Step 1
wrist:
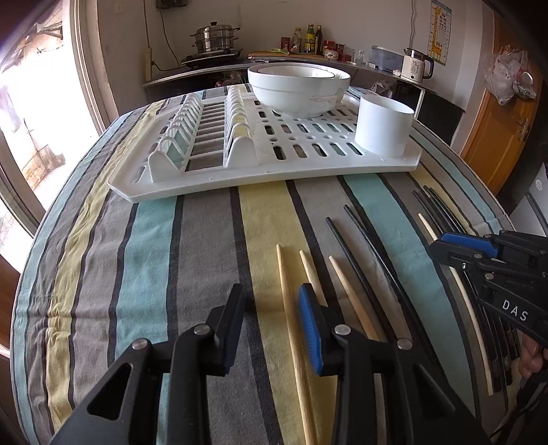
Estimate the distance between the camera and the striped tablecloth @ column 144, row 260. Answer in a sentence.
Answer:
The striped tablecloth @ column 144, row 260 has a depth from the camera of 5.5 inches.
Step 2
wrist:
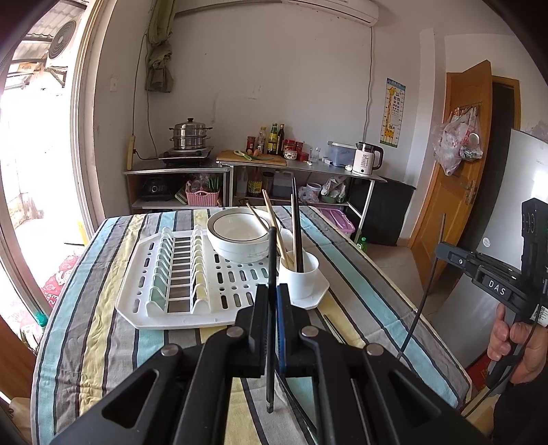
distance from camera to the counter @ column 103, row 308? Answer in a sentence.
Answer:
From the viewpoint of this photo, the counter @ column 103, row 308 is 10.8 inches away.
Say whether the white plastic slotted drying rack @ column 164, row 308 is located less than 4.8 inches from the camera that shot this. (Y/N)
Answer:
N.
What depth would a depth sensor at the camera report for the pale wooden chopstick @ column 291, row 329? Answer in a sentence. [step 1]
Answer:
The distance between the lens and the pale wooden chopstick @ column 291, row 329 is 4.4 inches.
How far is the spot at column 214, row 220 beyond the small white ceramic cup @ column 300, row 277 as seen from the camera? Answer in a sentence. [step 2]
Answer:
Relative to the camera, the spot at column 214, row 220 is deeper than the small white ceramic cup @ column 300, row 277 by 4.1 inches.
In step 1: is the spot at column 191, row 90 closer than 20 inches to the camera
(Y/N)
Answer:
N.
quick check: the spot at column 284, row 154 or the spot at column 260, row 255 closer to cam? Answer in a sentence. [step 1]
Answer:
When the spot at column 284, row 154 and the spot at column 260, row 255 are compared by distance to the camera, the closer is the spot at column 260, row 255.
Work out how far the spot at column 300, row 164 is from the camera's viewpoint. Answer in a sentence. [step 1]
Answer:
Relative to the camera, the spot at column 300, row 164 sits at a depth of 7.5 inches.
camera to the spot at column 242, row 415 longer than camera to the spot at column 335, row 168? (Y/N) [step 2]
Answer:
N.
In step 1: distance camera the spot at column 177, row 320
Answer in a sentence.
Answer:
The distance between the camera and the spot at column 177, row 320 comes out to 4.5 inches.
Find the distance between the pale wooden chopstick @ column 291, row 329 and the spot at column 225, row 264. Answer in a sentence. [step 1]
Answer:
Measured in 3D, the distance from the pale wooden chopstick @ column 291, row 329 to the spot at column 225, row 264 is 2.4 inches.
